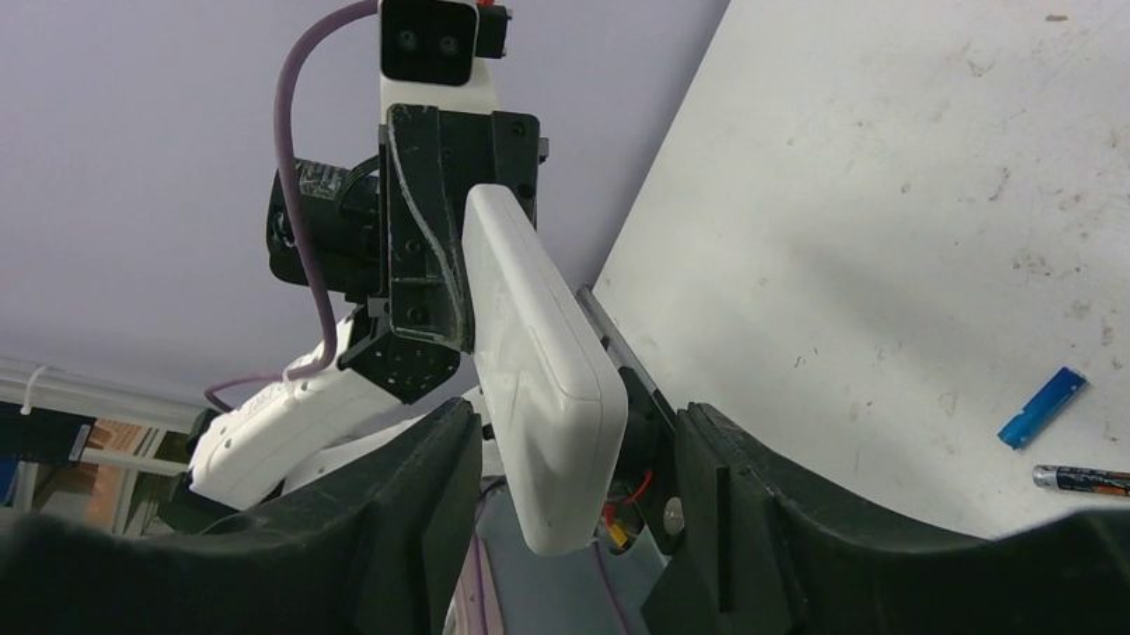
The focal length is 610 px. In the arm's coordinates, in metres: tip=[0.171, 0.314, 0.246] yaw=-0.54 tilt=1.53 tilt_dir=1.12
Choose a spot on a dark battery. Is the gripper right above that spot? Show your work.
Dark battery: at (1129, 484)
Spot straight below the gripper: (577, 409)
Offset right in the picture ≈ 0.023 m
Offset up in the picture ≈ 0.016 m (as if seen from straight overhead; perspective puts the point's pixel below the landing spot)
Picture right, in the arm's axes = (cos(yaw), sin(yaw)) = (cos(-0.54), sin(-0.54)) = (0.858, -0.514)
Picture up, in the arm's axes = (-sin(yaw), cos(yaw)) = (0.514, 0.858)
Move = offset right * picture right + offset up * picture up = 0.023 * (0.858, -0.514) + 0.016 * (0.514, 0.858) = (0.028, 0.002) m
New position = tip + move = (0.171, 0.314) + (0.028, 0.002) = (0.199, 0.316) m
Length of the move = sqrt(0.028^2 + 0.002^2) = 0.028 m
Lined up (within 0.02 m)? 0.028 >= 0.02, so no
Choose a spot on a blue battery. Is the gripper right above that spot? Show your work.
Blue battery: at (1067, 381)
Spot straight below the gripper: (577, 409)
Offset right in the picture ≈ 0.020 m
Offset up in the picture ≈ 0.064 m
Picture right, in the arm's axes = (cos(yaw), sin(yaw)) = (cos(-0.54), sin(-0.54)) = (0.858, -0.514)
Picture up, in the arm's axes = (-sin(yaw), cos(yaw)) = (0.514, 0.858)
Move = offset right * picture right + offset up * picture up = 0.020 * (0.858, -0.514) + 0.064 * (0.514, 0.858) = (0.050, 0.045) m
New position = tip + move = (0.171, 0.314) + (0.050, 0.045) = (0.221, 0.359) m
Length of the move = sqrt(0.050^2 + 0.045^2) = 0.067 m
Lined up (within 0.02 m)? 0.067 >= 0.02, so no
